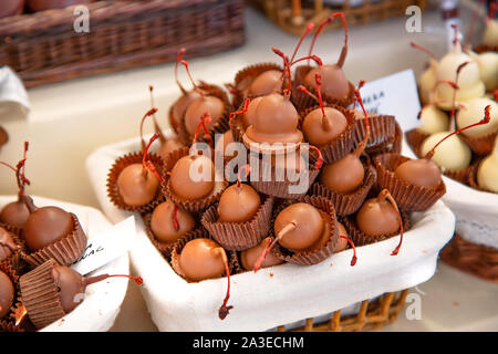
Give the depth of pixel x=163, y=83 relative to the camera.
(A) 0.274 metres
(B) 0.530 metres
Answer: (B)
Distance from camera to the price tag card located at x=106, y=247: does it exceed 0.26 metres?
(A) No
(B) Yes
Answer: (B)
How far does the white chocolate truffle located at x=447, y=152 lie from the point of view of this shot?
(A) 0.807 metres
(B) 0.485 metres
Answer: (B)
how far away is the brown pleated paper cup located at x=239, y=229 from the camera in this shot
(A) 0.385 metres
(B) 2.008 metres
(C) 0.668 metres
(D) 1.158 metres
Answer: (A)
Work out how far pixel x=479, y=17 is from the camera's viewpoint.
(A) 1.331 metres
(B) 2.870 metres
(C) 0.287 metres
(D) 0.618 metres
Answer: (D)
Camera distance of pixel x=2, y=40?
(A) 0.263 metres
(B) 0.485 metres
Answer: (B)
